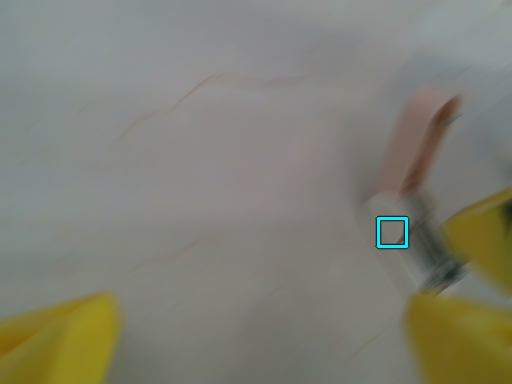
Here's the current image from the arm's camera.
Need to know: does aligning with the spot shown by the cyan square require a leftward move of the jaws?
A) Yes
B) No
B) No
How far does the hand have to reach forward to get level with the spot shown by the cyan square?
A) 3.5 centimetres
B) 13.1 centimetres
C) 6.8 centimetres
C) 6.8 centimetres
